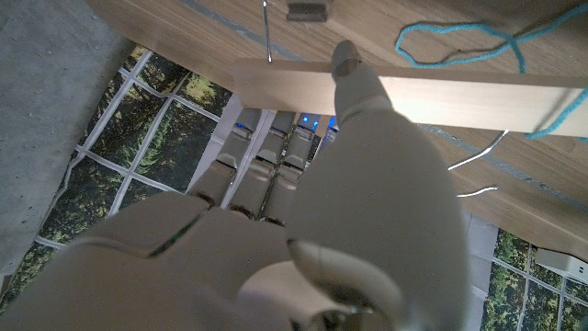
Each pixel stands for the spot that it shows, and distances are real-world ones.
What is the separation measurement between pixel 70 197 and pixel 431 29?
720mm

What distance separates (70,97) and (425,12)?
0.703m

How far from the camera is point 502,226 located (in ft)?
1.934

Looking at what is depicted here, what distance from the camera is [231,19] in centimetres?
28.1

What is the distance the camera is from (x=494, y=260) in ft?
1.997

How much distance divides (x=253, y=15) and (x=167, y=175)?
0.405 meters

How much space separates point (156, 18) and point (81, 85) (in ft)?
0.970

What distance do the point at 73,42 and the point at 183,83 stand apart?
8.38 inches

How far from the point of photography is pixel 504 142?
0.886ft

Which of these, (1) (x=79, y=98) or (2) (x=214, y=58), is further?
(1) (x=79, y=98)

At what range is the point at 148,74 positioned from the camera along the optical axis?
1.701 feet

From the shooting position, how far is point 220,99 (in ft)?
1.743

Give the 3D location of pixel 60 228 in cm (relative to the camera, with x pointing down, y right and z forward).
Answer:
(11.7, -53.8, 46.3)

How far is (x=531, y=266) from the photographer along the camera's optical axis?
62.5 cm

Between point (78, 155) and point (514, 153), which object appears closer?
point (514, 153)

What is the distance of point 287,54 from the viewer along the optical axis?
29.8cm

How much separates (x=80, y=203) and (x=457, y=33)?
2.360 ft

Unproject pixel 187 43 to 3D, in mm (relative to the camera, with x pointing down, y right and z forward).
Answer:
(-231, -213, 396)

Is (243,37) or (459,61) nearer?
(459,61)

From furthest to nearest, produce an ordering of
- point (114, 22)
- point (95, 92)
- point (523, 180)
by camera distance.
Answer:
point (95, 92) → point (114, 22) → point (523, 180)

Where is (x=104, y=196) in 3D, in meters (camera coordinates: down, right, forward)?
(0.051, -0.449, 0.474)

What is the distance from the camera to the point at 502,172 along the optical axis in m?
0.336

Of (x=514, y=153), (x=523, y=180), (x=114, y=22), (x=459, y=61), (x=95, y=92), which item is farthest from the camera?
(x=95, y=92)
